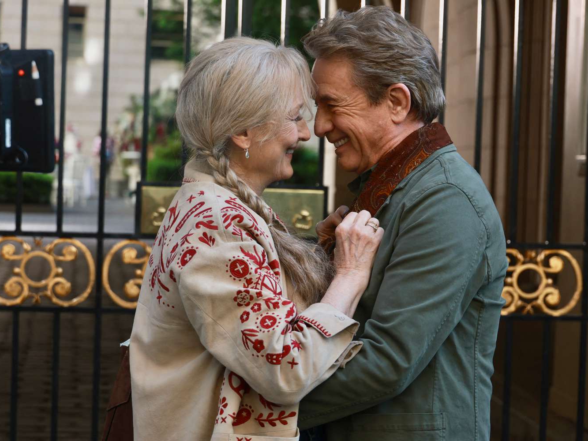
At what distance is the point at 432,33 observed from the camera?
731 centimetres

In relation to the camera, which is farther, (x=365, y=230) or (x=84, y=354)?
(x=84, y=354)

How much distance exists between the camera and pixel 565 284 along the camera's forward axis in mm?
5342

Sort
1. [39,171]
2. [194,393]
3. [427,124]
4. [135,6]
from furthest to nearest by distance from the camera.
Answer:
[135,6]
[39,171]
[427,124]
[194,393]

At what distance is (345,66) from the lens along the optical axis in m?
2.07

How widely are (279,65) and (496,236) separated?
0.64m

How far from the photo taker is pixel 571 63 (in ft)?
16.8

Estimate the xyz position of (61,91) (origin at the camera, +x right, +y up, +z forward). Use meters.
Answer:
(-0.91, 0.51, 3.17)

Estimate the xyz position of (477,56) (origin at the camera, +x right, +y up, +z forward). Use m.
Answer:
(0.77, 0.69, 3.39)

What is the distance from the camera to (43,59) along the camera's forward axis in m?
3.06

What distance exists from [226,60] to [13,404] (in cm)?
207

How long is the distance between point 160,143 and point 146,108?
19460mm

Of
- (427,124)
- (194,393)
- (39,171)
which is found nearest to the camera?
(194,393)

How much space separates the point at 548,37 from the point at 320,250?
13.2ft

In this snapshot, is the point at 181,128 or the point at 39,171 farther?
the point at 39,171

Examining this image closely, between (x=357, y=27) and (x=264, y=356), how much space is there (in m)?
0.89

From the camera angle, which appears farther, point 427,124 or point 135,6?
point 135,6

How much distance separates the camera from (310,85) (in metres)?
1.95

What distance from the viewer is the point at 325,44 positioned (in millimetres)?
2067

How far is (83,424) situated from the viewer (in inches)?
212

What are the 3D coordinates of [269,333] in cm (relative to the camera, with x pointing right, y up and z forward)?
(-5, -23, 164)

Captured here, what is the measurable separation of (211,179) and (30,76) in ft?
5.07

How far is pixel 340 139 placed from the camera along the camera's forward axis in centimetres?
220
